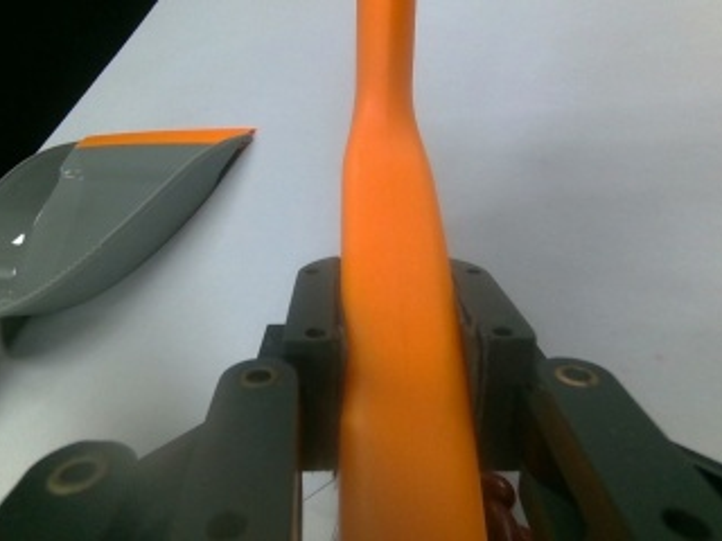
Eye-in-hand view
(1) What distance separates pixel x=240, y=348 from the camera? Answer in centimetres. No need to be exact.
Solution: 18 centimetres.
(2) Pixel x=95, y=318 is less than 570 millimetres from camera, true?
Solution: Yes.
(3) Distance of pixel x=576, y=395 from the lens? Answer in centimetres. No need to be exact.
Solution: 7 centimetres.
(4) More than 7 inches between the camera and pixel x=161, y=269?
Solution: Yes.
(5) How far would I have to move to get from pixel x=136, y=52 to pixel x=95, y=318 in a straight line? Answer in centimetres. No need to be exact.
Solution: 29 centimetres.
